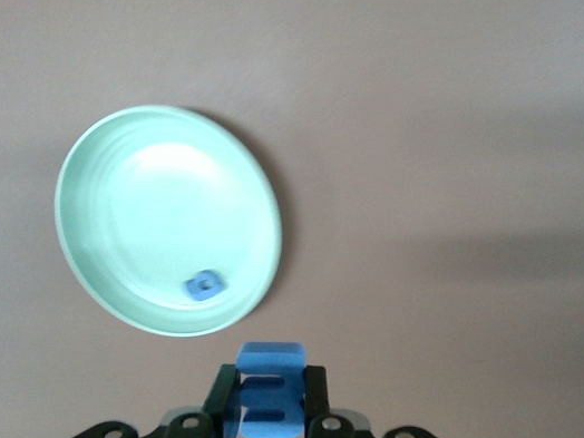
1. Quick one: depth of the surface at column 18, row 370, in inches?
18.5 in.
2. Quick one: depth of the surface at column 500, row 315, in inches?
13.8 in.
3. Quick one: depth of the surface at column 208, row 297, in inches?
15.2 in.
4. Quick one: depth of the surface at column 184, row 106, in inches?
14.2 in.
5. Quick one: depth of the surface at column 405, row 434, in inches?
4.3 in.
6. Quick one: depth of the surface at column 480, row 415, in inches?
14.8 in.
